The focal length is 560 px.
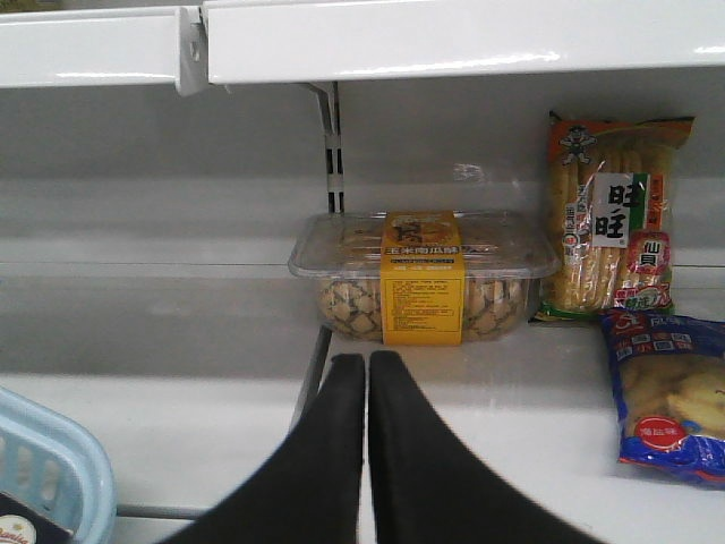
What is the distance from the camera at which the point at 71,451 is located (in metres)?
0.30

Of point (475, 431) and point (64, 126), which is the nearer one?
point (475, 431)

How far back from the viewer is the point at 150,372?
51.7 cm

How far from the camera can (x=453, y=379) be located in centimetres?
48.0

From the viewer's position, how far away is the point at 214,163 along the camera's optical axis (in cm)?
64.0

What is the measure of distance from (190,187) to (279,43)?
478mm

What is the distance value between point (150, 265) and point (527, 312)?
1.494ft

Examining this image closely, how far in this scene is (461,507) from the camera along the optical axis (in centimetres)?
6.5

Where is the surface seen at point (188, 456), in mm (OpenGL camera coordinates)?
(-130, -148, -414)

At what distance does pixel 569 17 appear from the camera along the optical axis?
0.659 feet

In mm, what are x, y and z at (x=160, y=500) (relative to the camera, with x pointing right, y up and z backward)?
(-137, -164, -377)

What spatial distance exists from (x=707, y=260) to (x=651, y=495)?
1.144 feet

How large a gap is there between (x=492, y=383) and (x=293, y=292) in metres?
0.27

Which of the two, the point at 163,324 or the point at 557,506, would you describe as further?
the point at 163,324

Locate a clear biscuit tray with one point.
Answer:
(425,278)

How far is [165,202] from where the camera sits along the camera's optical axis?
667 millimetres

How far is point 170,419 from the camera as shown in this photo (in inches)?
17.83

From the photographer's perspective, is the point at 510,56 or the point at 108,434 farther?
the point at 108,434
